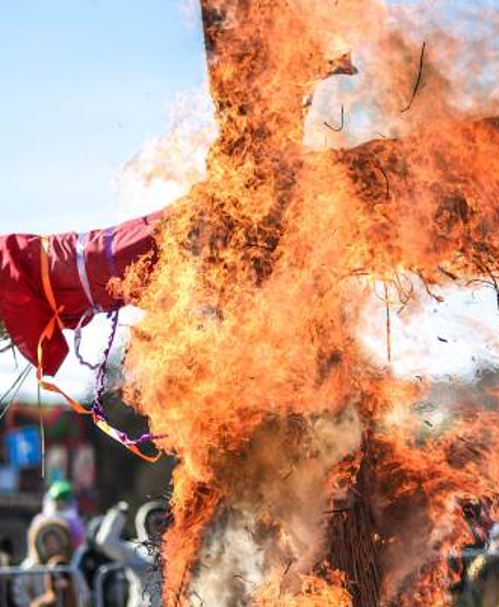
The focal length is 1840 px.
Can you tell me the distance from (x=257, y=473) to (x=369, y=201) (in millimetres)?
989

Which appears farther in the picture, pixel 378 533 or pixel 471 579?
pixel 471 579

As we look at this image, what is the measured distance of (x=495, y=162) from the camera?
236 inches

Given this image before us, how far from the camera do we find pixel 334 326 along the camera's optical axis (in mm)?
6101

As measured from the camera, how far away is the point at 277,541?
6.14m

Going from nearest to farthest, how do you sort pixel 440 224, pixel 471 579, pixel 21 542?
pixel 440 224 → pixel 471 579 → pixel 21 542

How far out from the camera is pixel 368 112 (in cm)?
617

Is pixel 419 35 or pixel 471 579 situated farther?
pixel 471 579

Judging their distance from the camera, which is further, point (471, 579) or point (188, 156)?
point (471, 579)

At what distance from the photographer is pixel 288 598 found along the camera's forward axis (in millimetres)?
6051

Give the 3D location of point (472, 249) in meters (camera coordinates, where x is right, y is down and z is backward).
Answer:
(0.74, -0.18, -6.07)

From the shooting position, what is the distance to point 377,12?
6.18 meters

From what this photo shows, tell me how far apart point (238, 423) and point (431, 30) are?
57.4 inches

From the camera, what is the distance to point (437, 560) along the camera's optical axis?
6.34 metres

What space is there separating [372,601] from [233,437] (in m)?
0.73

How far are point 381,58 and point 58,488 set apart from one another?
10.6m

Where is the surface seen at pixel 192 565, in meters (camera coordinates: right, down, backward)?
(-0.19, 0.90, -6.27)

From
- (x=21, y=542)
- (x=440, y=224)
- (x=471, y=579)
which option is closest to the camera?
(x=440, y=224)

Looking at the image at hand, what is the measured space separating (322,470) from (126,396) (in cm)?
75

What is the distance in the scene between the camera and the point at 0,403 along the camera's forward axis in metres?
6.78

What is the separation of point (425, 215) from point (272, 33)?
31.3 inches

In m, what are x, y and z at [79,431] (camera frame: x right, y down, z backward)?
(-4.40, 3.31, -47.63)

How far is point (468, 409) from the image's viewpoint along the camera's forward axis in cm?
637
